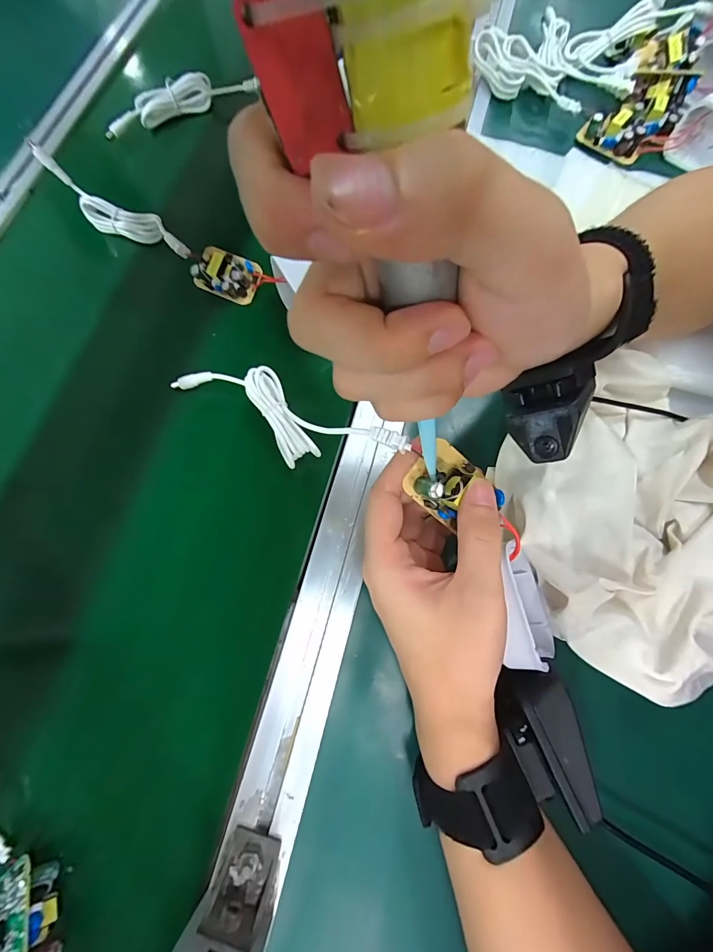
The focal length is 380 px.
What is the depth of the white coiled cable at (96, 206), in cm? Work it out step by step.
Opposite edges: (35, 158), (188, 248)
Actual size ≈ 16.7 cm
Size in pixels = √((188 - 35)² + (248 - 158)²) = 178 px
Distance from the camera = focal length × actual size / size in pixels = 380 × 16.7 / 178 = 35.7 cm
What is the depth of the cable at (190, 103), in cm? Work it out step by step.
Opposite edges: (106, 129), (258, 81)
Actual size ≈ 17.3 cm
Size in pixels = √((258 - 106)² + (129 - 81)²) = 159 px
Distance from the camera = focal length × actual size / size in pixels = 380 × 17.3 / 159 = 41.3 cm
